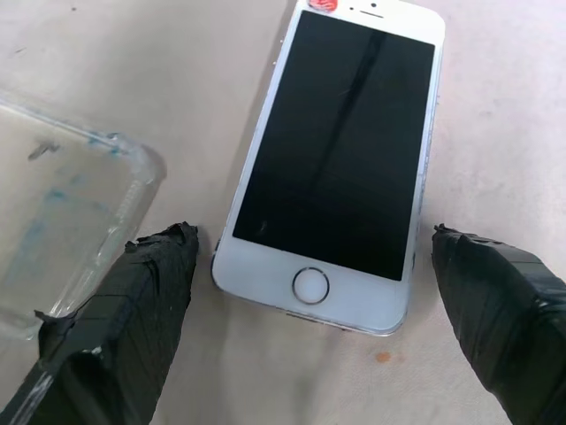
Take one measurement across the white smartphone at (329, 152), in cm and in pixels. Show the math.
True size ~ 5.2 cm
Opposite edges: (253, 133), (425, 178)
Apparent size = sqrt((425 - 253)**2 + (178 - 133)**2) = 178 px
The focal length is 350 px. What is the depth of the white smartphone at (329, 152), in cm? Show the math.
Distance from the camera = focal length * true size / apparent size = 350 * 5.2 / 178 = 10.2 cm
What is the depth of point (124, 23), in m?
0.121
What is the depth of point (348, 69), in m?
0.110
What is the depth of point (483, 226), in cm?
10.7
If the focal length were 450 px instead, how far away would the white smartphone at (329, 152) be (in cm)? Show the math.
Distance from the camera = focal length * true size / apparent size = 450 * 5.2 / 178 = 13.1 cm
